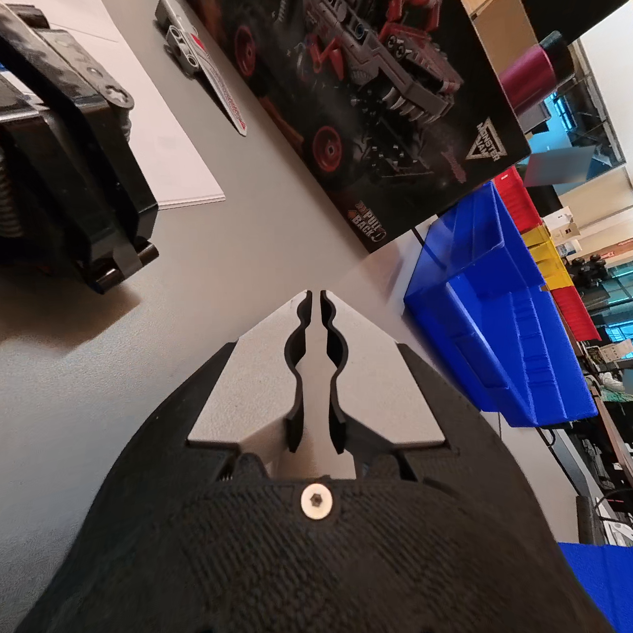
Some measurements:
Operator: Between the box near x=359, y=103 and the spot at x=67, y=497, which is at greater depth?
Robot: The box near x=359, y=103
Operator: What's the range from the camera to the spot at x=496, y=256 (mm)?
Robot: 464 millimetres
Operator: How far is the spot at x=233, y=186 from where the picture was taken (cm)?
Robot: 17.7 centimetres
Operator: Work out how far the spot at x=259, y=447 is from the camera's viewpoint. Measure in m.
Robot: 0.066 metres
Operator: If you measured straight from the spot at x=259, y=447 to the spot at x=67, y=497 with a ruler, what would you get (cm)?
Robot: 7.0 centimetres
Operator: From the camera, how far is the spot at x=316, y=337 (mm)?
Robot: 181 millimetres
